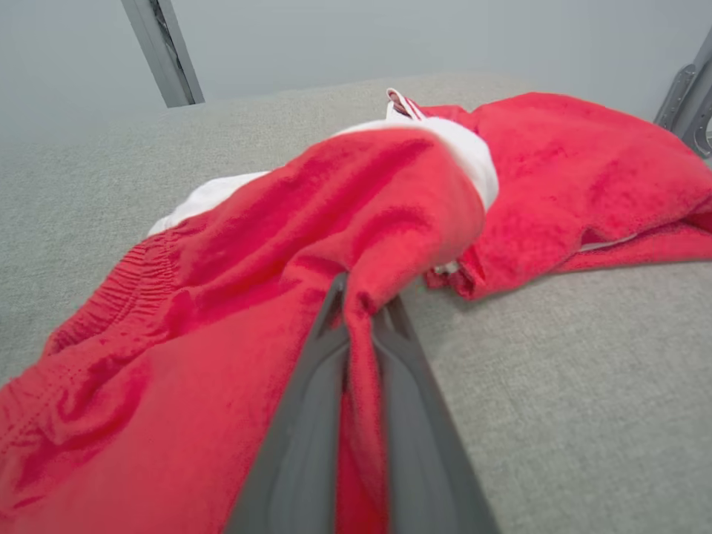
The z-distance from the camera to the garment near (227, 296) is 14.8 centimeters.
The real-world distance between the surface at (136, 33) and the surface at (148, 81) is approximately 7.5 centimeters.
Between the surface at (7, 199) and the surface at (148, 81), the greater distance from the camera belongs to the surface at (148, 81).
Seen from the camera, the surface at (350, 20) lies at a depth of 61.0 centimeters.
The garment near (227, 296) and the surface at (328, 66) sit about 63.2 centimeters from each other.
